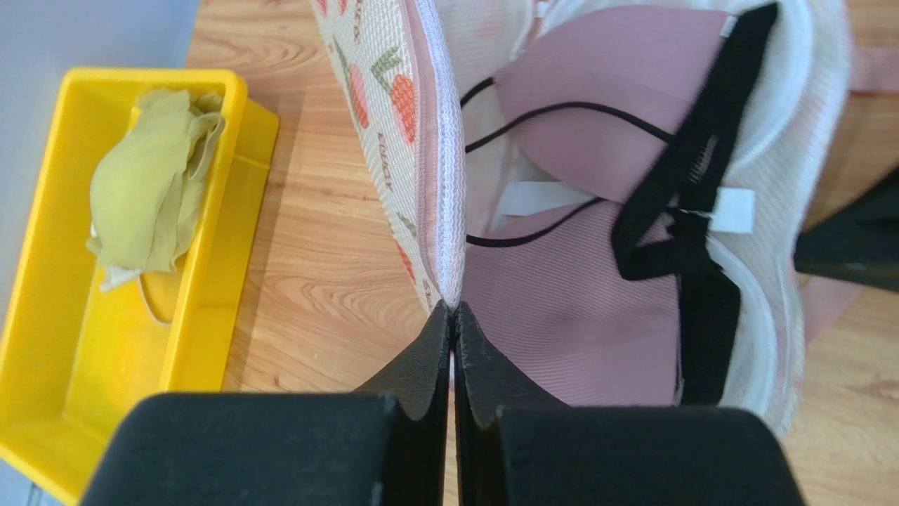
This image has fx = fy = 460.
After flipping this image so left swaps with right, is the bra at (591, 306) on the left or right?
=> left
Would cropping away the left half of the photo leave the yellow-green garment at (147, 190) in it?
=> no
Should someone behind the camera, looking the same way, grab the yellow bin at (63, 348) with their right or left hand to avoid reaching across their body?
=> left
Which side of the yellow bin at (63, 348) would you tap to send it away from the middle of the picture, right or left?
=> right
